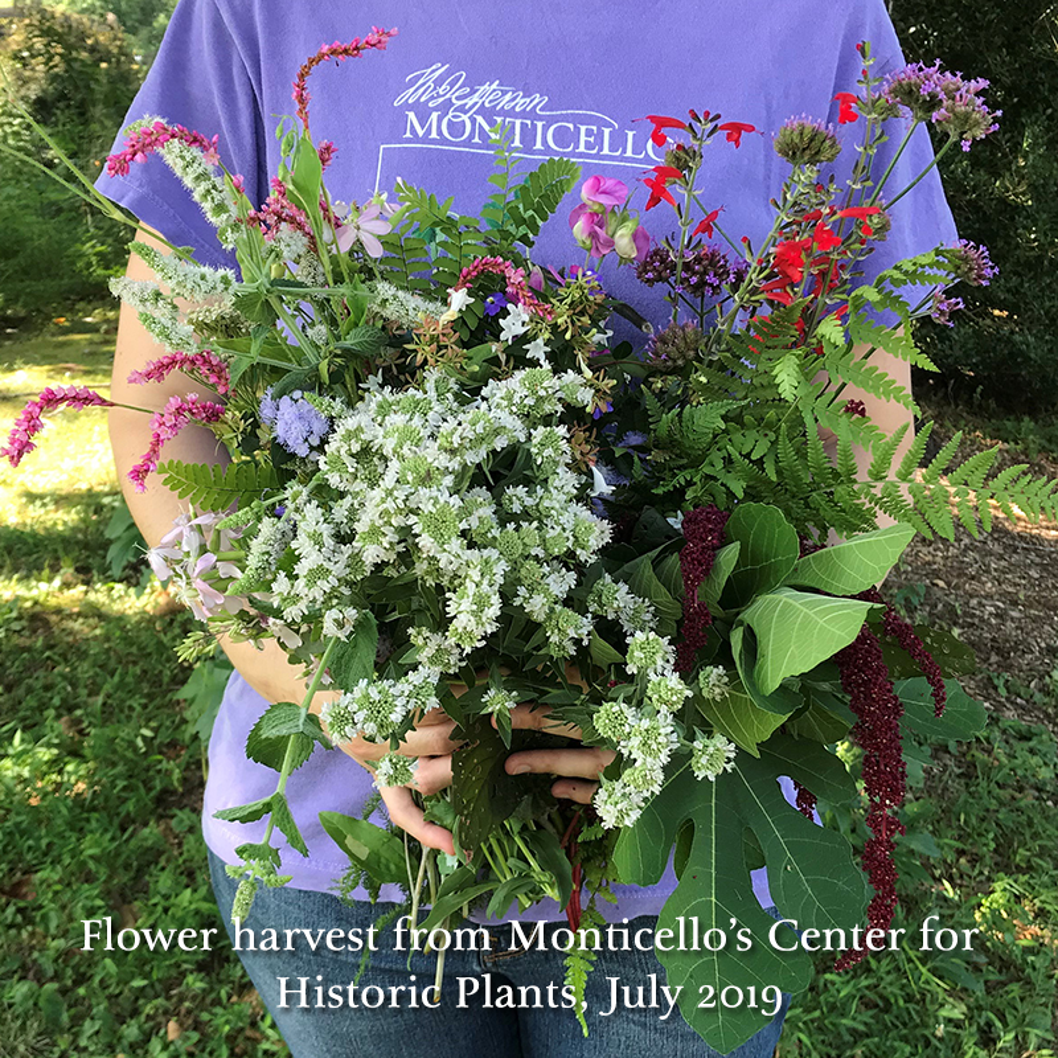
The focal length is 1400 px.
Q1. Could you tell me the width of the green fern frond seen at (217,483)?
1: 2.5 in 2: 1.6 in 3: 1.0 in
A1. 3: 1.0 in

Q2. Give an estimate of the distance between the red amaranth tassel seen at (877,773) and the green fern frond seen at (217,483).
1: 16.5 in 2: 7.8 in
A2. 1: 16.5 in

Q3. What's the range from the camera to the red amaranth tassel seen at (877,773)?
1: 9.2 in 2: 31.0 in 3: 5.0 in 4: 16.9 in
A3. 2: 31.0 in

